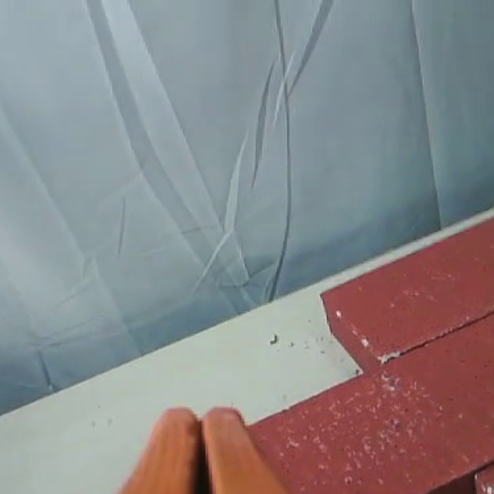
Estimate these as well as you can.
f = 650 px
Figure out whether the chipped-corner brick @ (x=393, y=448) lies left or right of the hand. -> Right
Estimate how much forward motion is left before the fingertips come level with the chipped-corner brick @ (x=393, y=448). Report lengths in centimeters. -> 28.7 cm
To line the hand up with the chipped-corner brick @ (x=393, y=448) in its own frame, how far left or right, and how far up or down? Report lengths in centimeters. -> 13.8 cm right, 19.4 cm down
